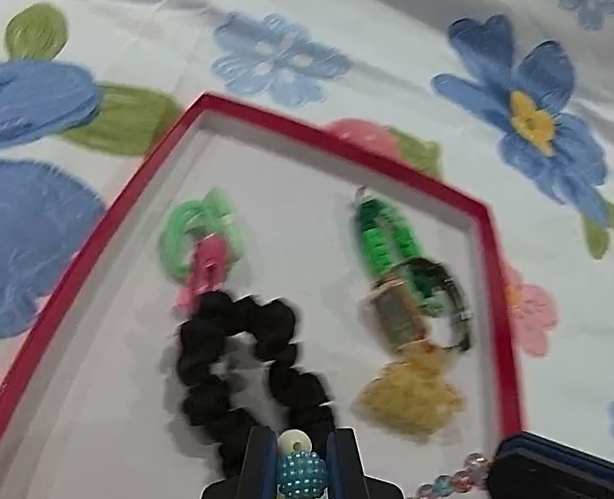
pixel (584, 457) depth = 12.1 centimetres
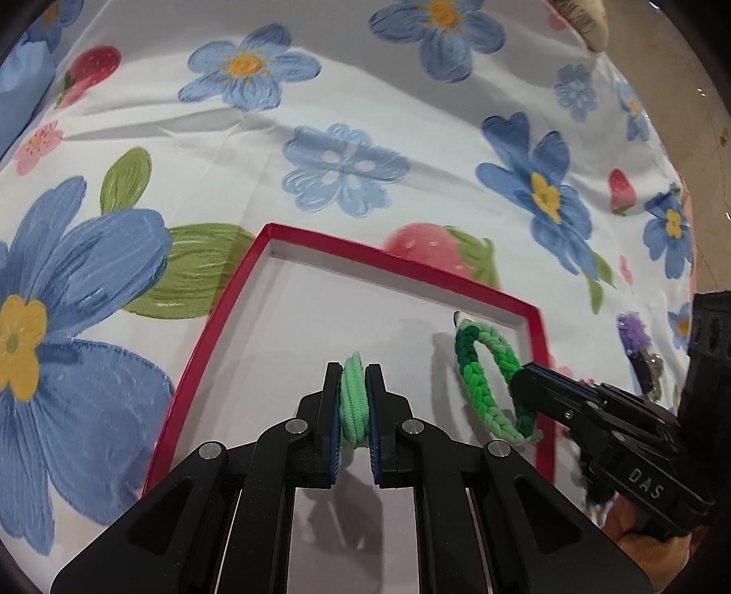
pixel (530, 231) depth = 27.1 centimetres
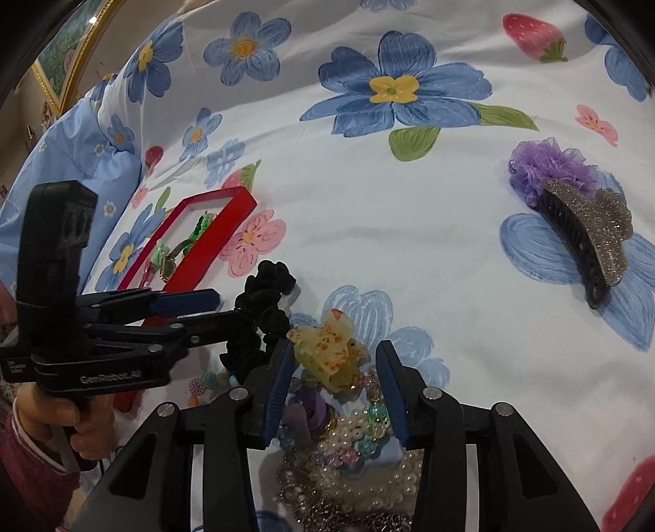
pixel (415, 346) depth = 12.7 centimetres
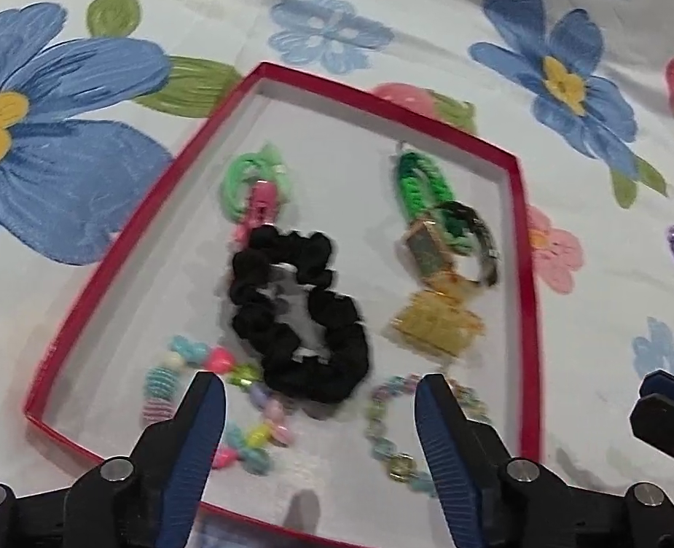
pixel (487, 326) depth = 25.3 centimetres
